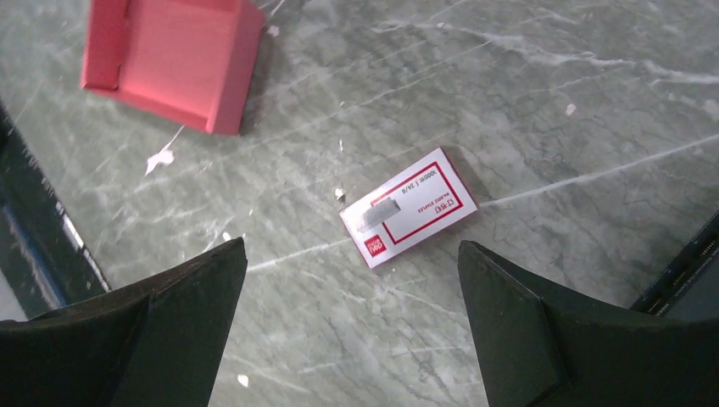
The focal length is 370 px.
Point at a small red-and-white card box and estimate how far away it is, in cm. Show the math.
Pixel: (427, 191)
Endpoints: (352, 239), (458, 178)
Size in the image = sqrt((458 - 352)^2 + (239 - 178)^2) = 122 px
Real size: about 6.7 cm
Distance from the camera = focal length * real size / size in the image = 370 * 6.7 / 122 = 20.3 cm
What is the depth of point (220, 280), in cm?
12.3
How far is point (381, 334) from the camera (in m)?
0.225
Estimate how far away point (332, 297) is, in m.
0.235
